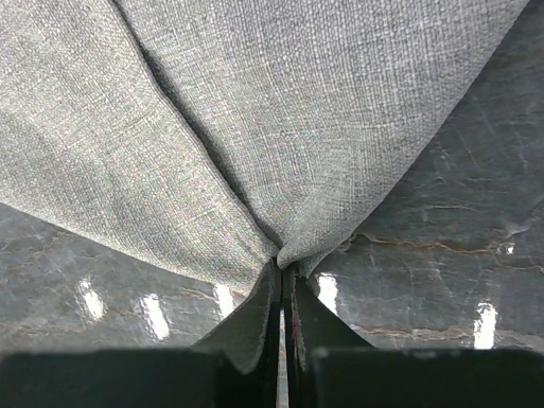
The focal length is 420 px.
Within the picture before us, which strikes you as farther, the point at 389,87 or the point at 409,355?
the point at 389,87

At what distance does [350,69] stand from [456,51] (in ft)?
0.081

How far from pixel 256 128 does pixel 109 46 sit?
0.051 metres

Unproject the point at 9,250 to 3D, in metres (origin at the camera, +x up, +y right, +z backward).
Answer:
(-0.027, -0.153, -0.245)

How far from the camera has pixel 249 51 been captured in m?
0.113

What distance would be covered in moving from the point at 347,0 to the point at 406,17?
15mm

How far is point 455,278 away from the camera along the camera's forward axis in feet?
0.411

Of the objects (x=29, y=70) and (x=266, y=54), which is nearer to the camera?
(x=266, y=54)

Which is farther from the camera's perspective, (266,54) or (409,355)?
(266,54)

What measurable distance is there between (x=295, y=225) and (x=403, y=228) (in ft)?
0.111

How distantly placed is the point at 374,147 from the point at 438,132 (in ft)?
0.056

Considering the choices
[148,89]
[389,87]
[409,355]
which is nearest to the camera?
[409,355]

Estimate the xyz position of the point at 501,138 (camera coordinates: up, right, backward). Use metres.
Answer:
(0.016, 0.057, -0.101)

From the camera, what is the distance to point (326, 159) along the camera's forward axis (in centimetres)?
12.1

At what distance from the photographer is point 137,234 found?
15.5 centimetres

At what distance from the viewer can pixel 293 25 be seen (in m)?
0.105

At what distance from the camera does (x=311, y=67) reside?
108 mm

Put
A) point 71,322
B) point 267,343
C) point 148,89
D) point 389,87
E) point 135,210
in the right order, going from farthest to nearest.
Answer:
point 71,322
point 135,210
point 148,89
point 389,87
point 267,343

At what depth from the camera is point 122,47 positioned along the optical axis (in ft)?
0.417

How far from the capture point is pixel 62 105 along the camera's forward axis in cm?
14.5

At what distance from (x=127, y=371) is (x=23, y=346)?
33.7cm

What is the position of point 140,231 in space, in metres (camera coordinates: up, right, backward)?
(-0.010, -0.048, -0.154)

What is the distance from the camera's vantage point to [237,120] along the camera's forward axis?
0.416 feet
